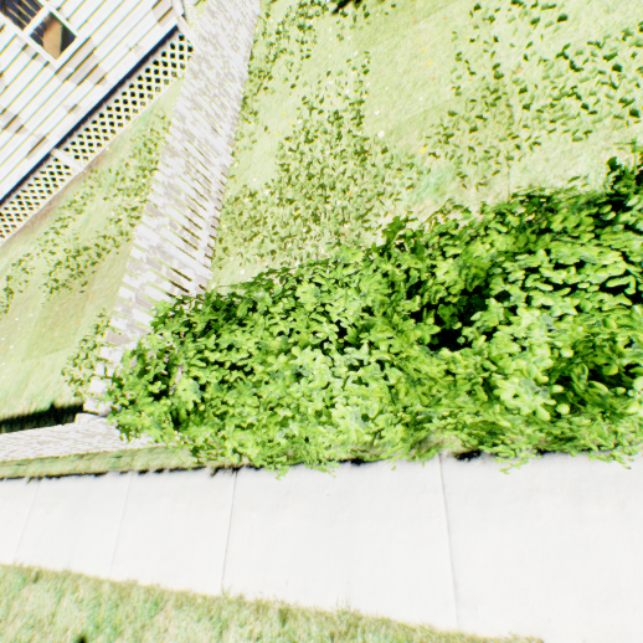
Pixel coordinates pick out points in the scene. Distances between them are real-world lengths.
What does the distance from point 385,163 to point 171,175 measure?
313cm

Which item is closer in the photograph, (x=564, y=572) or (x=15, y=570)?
(x=564, y=572)

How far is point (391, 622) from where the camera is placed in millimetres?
2988

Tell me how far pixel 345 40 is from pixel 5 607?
1009 cm

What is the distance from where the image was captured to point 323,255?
5.03 meters

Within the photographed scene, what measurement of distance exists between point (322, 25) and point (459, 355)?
27.4 feet

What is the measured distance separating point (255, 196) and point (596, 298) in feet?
18.3

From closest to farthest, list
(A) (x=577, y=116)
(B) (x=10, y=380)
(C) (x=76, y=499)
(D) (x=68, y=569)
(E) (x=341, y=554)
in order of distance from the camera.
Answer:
(E) (x=341, y=554)
(A) (x=577, y=116)
(D) (x=68, y=569)
(C) (x=76, y=499)
(B) (x=10, y=380)

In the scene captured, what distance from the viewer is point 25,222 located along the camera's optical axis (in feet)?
41.6

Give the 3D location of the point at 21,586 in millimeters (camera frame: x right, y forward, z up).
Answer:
(-4029, 5411, -3561)

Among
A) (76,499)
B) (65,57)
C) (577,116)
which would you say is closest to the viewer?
(577,116)

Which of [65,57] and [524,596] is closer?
[524,596]

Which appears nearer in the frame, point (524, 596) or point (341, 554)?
point (524, 596)

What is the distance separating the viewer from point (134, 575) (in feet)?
14.7

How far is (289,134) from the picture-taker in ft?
21.9

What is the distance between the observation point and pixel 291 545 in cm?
365

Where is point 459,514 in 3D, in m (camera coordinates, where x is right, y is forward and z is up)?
(1.06, 3.04, -1.48)

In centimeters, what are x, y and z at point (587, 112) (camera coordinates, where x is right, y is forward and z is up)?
(268, 395, 210)

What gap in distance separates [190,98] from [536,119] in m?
5.33

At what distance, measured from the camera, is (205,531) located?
4.21 m

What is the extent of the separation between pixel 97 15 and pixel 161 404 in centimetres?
1090

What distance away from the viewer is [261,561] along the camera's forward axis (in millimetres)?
3743

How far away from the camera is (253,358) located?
2.56 metres
